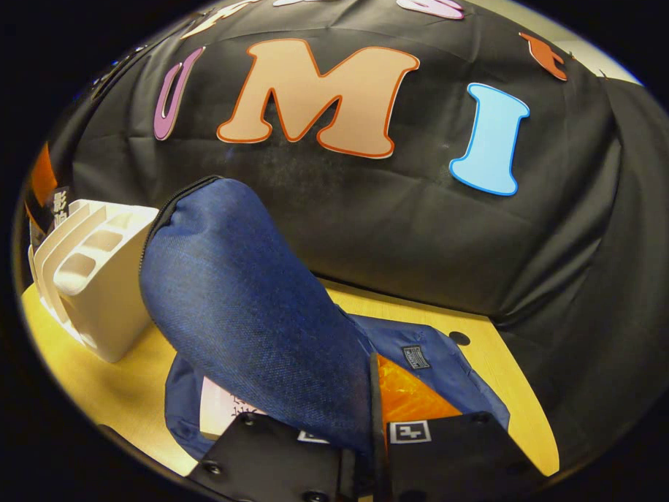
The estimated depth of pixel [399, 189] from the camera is 44.3 cm.
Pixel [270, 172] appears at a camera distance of 45.5 cm.
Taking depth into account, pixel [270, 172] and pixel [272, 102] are 17.4 cm apart.
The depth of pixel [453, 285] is 51.2 cm.
